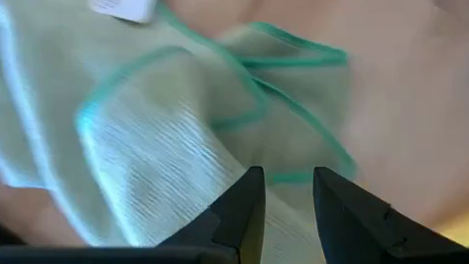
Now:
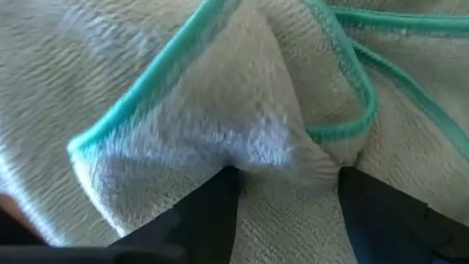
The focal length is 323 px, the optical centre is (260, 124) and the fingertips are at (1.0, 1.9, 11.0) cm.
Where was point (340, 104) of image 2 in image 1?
[246, 106]
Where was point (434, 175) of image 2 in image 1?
[308, 143]
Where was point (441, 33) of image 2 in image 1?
[292, 67]
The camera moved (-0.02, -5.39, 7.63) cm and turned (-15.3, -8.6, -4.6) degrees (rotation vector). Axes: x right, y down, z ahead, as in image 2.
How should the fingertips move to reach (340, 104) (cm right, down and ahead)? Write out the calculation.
Same point in image 1: (246, 106)
Lens distortion: small
Corrected for the turn = (246, 106) rotated by (15.3, 8.6, 4.6) degrees = (301, 16)
Shift in y = 16 - 104 = -88 px
Pixels from centre = 16 - 124 = -108 px
Depth = (focal length * move down - pixels from centre * move ahead) / shift = (323 * (-5.39) - (-108) * 7.63) / (-88) = (-1740.97 - (-824.04)) / (-88) = -916.93 / (-88) = 10.4 cm
Right of the camera = (x - centre x) * depth / focal length = (340 - 260) * 10.4 / 323 = 2.6 cm
Down from the camera = (y - centre y) * depth / focal length = (104 - 124) * 10.4 / 323 = -0.6 cm
Offset = (right, down, depth) - fingertips = (2.6, -0.6, 10.4) - (1.0, 1.9, 11.0) = (1.6, -2.5, -0.6) cm
Is that point where the fingertips would close? no
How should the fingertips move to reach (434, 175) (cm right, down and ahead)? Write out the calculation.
Same point in image 1: (308, 143)
Lens distortion: small
Corrected for the turn = (308, 143) rotated by (15.3, 8.6, 4.6) degrees = (363, 61)
Shift in y = 61 - 175 = -114 px
Pixels from centre = 61 - 124 = -63 px
Depth = (focal length * move down - pixels from centre * move ahead) / shift = (323 * (-5.39) - (-63) * 7.63) / (-114) = (-1740.97 - (-480.69)) / (-114) = -1260.28 / (-114) = 11.1 cm
Right of the camera = (x - centre x) * depth / focal length = (434 - 260) * 11.1 / 323 = 6.0 cm
Down from the camera = (y - centre y) * depth / focal length = (175 - 124) * 11.1 / 323 = 1.8 cm
Offset = (right, down, depth) - fingertips = (6.0, 1.8, 11.1) - (1.0, 1.9, 11.0) = (5.0, -0.1, 0.1) cm
Is that point where the fingertips would close? no
